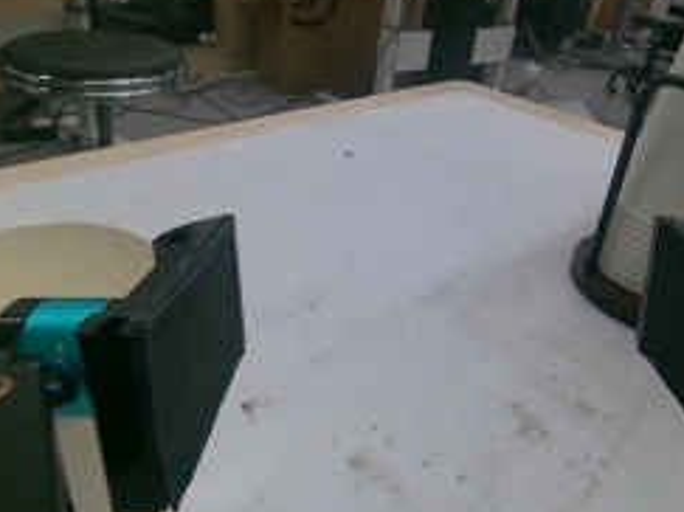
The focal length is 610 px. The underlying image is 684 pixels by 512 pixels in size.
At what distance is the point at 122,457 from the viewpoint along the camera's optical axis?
0.246 feet

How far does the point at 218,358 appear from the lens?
0.093 meters

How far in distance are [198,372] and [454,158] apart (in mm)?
450

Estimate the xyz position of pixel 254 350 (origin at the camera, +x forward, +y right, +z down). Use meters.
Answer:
(0.282, -0.039, 0.043)

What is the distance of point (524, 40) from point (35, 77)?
3247 mm

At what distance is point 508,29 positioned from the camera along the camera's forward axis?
8.582ft

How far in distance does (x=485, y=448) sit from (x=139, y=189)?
281 millimetres

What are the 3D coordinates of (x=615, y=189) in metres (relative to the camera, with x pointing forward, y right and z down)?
(0.321, 0.149, -0.036)

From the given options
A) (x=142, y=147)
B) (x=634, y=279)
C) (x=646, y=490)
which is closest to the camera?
(x=646, y=490)

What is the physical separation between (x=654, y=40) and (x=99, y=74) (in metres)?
3.316

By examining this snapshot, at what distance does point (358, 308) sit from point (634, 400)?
0.456 feet

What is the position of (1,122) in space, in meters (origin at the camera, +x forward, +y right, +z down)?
(1.983, -1.059, -0.419)

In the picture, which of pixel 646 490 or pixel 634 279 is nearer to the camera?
pixel 646 490

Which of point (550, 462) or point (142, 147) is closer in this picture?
point (550, 462)

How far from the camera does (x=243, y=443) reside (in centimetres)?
23.5

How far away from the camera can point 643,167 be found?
30.7 cm

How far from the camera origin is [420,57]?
233.4 centimetres

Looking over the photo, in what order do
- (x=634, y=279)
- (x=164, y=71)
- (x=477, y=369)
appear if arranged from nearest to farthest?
(x=477, y=369) < (x=634, y=279) < (x=164, y=71)

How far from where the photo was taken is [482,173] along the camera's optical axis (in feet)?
1.613

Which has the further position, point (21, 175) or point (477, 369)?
point (21, 175)

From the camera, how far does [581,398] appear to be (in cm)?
26.9

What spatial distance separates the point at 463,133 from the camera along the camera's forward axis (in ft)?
1.868

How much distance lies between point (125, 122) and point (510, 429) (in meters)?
2.216
